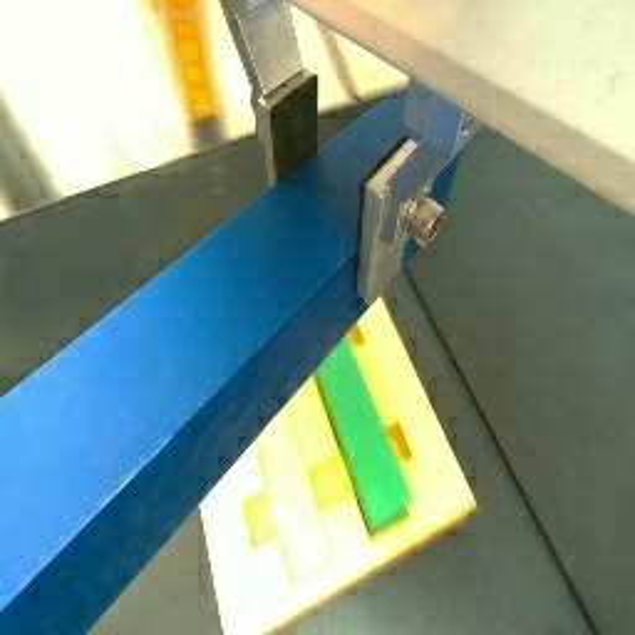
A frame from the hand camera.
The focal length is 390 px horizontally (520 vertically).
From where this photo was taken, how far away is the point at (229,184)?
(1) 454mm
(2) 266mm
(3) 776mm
1
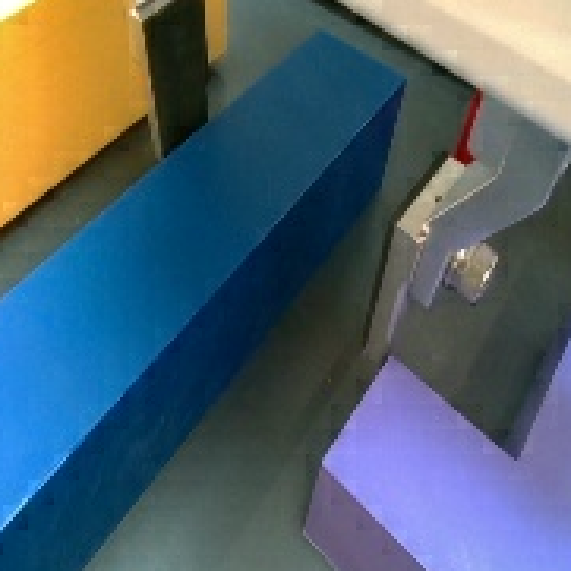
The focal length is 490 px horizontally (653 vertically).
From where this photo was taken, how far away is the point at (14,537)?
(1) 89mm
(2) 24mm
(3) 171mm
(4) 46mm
1
